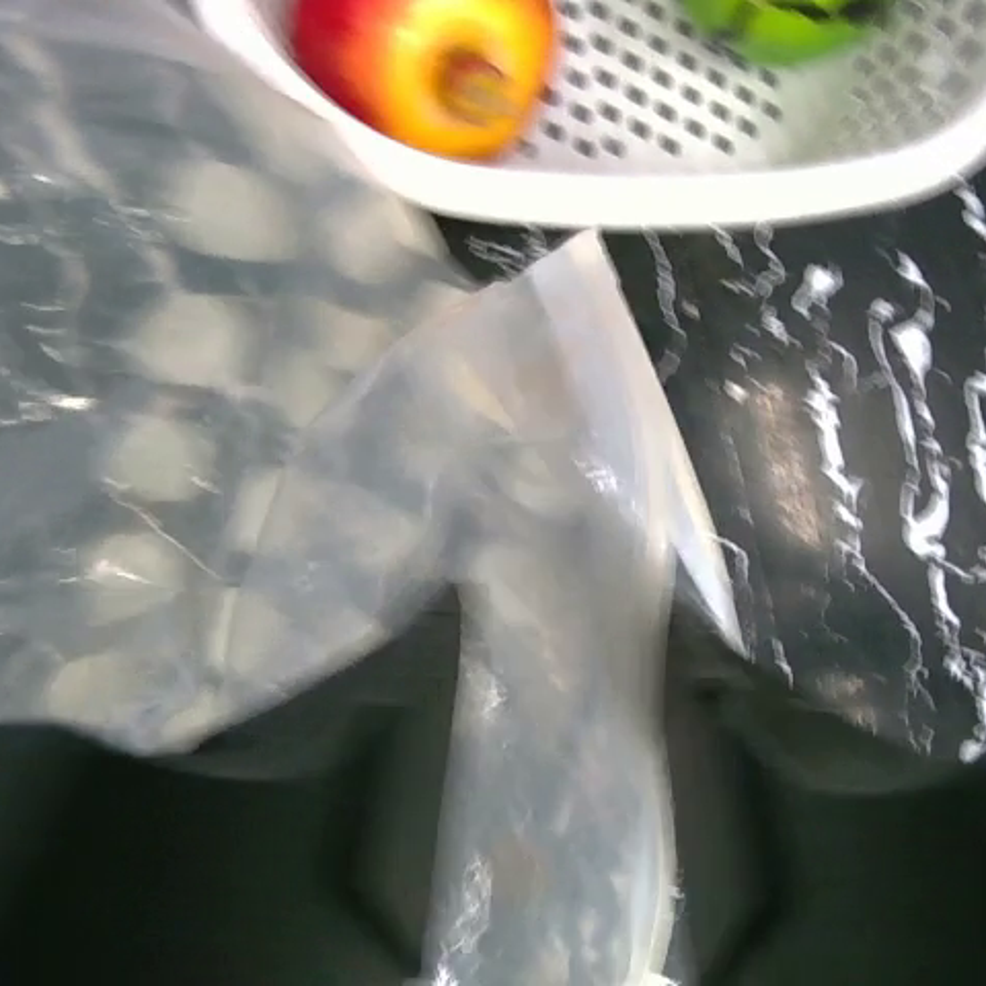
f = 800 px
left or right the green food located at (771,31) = right
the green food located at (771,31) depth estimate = 24.6 cm
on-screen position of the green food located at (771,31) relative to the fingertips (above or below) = above
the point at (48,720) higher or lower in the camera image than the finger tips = lower
